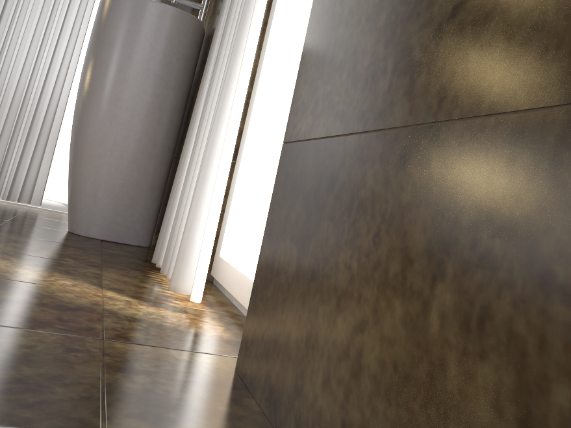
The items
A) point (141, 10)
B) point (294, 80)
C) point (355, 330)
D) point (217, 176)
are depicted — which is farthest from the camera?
point (141, 10)

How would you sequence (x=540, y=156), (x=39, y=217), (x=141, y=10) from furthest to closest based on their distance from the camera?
(x=39, y=217) → (x=141, y=10) → (x=540, y=156)

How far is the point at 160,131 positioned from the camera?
2.10 m

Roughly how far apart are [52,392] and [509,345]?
0.52 meters

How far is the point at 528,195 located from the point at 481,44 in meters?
0.15

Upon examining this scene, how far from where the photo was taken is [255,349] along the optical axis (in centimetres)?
86

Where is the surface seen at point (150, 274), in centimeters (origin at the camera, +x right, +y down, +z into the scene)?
(-37, 16, 163)

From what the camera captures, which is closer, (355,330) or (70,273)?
(355,330)

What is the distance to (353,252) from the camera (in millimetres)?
620

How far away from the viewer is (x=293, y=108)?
36.0 inches

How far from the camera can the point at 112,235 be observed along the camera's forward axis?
2143mm

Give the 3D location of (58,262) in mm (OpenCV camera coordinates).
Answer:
(-583, 119, 1510)

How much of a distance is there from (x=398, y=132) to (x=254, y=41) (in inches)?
30.2

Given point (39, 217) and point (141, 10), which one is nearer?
point (141, 10)

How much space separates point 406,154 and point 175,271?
82 centimetres

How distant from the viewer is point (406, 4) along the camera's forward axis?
59cm

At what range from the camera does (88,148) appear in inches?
80.8

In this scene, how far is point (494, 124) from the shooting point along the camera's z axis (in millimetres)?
426

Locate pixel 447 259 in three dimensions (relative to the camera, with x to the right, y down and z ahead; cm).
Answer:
(13, 3, 46)

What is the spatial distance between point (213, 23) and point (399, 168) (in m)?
1.79

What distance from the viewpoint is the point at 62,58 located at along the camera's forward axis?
2660mm

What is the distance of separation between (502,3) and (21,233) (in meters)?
1.77

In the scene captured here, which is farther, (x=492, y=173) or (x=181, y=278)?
(x=181, y=278)
